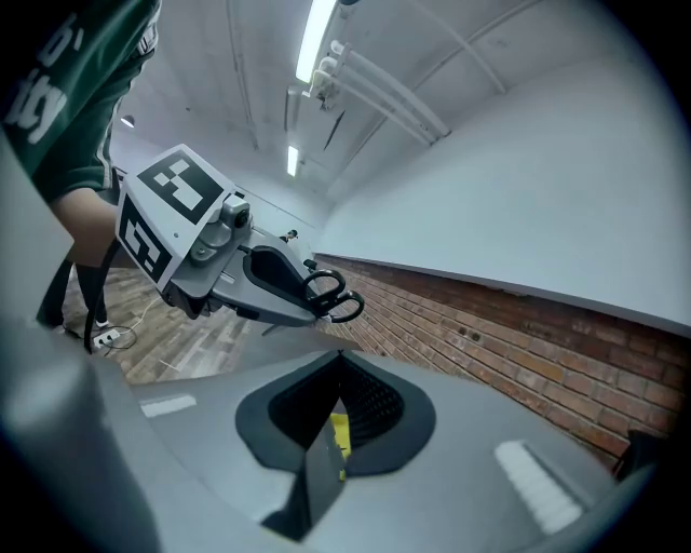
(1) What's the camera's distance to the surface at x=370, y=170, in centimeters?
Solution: 268.6
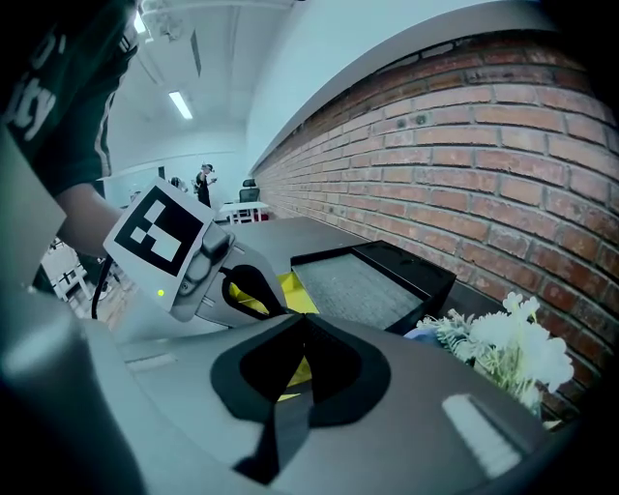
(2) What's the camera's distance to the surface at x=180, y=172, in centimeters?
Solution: 307.1
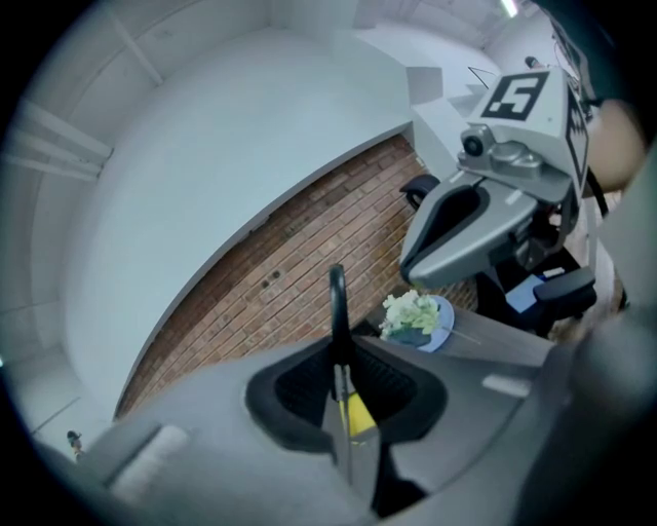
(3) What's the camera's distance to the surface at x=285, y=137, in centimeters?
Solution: 54.9
